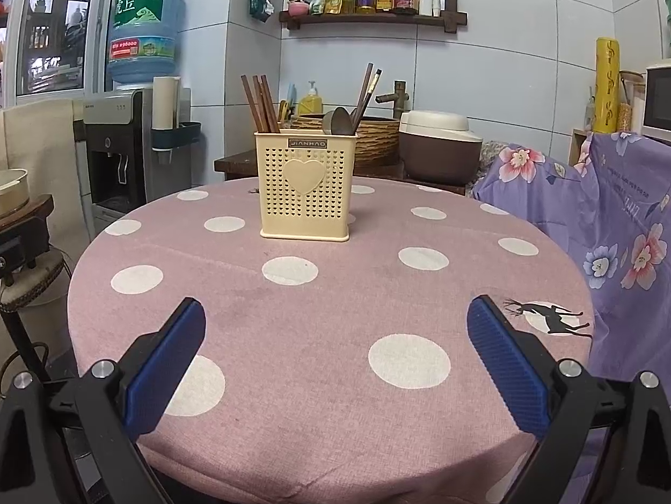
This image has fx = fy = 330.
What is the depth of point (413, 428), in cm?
18.6
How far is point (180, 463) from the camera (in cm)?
14.9
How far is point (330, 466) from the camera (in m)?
0.157
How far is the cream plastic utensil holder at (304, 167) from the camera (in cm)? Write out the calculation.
True size ≈ 13.1 cm
Edges: (259, 182), (351, 187)
Apparent size = √((351 − 259)² + (187 − 182)²) = 92 px
Depth = focal length × true size / apparent size = 330 × 13.1 / 92 = 47.0 cm
